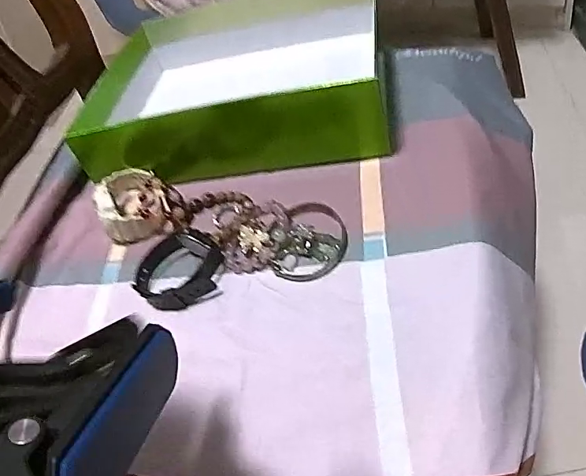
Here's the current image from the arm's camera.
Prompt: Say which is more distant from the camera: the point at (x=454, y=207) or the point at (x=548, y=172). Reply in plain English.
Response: Farther: the point at (x=548, y=172)

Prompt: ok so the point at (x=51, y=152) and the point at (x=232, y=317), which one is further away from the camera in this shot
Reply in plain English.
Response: The point at (x=51, y=152) is more distant.

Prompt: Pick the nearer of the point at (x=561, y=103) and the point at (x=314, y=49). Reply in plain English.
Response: Should be the point at (x=314, y=49).

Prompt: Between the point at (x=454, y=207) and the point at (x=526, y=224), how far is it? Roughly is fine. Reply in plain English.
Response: Looks like 0.07 meters.

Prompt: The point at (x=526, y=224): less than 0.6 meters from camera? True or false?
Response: true

